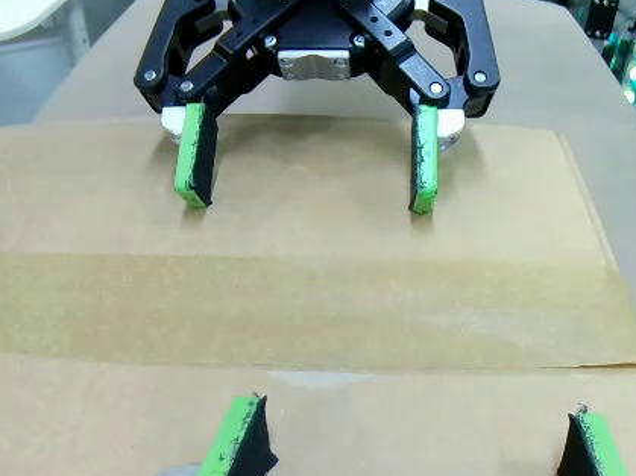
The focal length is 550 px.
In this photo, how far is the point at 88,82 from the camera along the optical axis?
535 mm

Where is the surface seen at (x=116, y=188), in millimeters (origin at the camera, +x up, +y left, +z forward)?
(24, 93, 242)

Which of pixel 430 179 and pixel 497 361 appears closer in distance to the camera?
pixel 497 361

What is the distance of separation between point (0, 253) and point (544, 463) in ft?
0.749

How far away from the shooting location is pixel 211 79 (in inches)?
8.63

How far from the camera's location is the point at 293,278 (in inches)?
7.87

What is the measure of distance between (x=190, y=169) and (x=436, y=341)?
114mm

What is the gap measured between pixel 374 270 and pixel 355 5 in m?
0.113

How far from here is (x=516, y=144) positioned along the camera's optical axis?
25.4 centimetres

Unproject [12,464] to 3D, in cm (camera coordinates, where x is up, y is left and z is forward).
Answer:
(-7.0, 10.1, 14.8)

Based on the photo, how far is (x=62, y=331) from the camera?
0.613 ft

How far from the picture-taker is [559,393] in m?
0.159

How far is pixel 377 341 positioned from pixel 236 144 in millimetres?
128

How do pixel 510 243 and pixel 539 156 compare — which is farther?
pixel 539 156

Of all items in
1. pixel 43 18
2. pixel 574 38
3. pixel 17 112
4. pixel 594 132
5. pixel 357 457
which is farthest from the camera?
pixel 17 112

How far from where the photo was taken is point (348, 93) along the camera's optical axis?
487mm

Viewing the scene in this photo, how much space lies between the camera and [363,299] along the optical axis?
0.628 ft

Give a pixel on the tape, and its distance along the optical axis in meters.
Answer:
(272, 313), 0.189 meters
